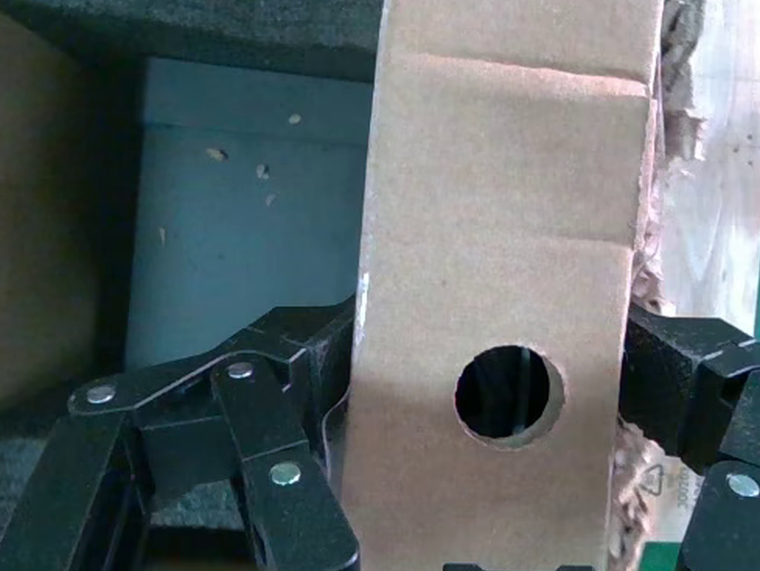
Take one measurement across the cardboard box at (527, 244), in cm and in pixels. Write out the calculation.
Actual span ≈ 5.0 cm
Edge pixels: (362, 229), (631, 254)
Span in the image = sqrt((631 - 362)^2 + (254 - 229)^2) = 270 px
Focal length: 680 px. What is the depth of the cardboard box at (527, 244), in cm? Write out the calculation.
Distance = focal length * actual span / span in the image = 680 * 5.0 / 270 = 12.6 cm
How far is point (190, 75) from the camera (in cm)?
41.3
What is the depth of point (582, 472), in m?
0.13
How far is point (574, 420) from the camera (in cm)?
12.9
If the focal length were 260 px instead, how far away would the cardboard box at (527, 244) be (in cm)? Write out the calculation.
Distance = focal length * actual span / span in the image = 260 * 5.0 / 270 = 4.8 cm
